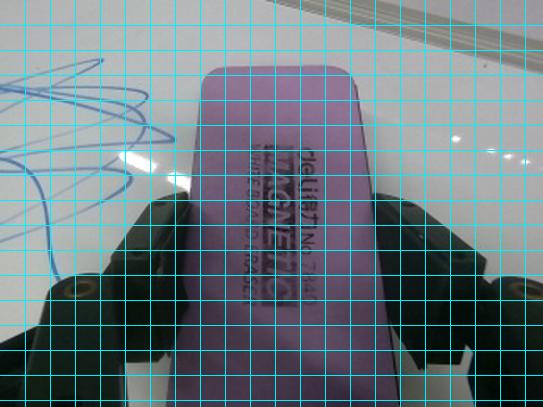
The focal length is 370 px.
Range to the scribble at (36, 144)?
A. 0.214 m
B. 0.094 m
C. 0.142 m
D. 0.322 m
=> C
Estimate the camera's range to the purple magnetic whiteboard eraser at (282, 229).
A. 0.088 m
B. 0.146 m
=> A
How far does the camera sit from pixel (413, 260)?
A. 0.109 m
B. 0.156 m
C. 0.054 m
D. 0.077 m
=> D
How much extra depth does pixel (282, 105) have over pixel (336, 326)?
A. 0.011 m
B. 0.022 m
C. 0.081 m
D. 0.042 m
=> B
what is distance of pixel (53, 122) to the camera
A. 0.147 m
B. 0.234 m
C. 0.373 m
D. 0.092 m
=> A
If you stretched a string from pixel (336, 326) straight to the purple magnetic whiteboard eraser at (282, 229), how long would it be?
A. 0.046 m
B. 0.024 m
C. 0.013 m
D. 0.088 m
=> B
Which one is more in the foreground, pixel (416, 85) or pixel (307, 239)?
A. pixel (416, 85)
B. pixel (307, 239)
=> B
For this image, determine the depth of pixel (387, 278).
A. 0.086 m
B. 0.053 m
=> A
